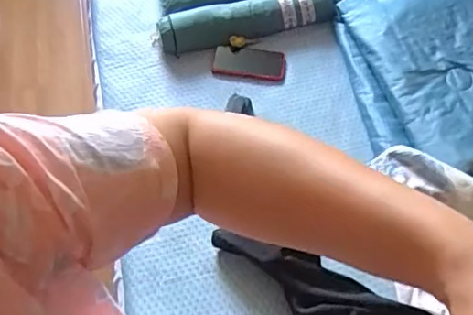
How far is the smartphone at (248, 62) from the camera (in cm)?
122.3
